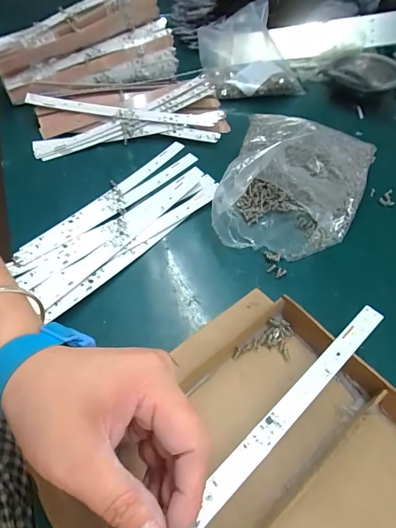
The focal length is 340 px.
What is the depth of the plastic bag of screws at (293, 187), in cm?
44.6
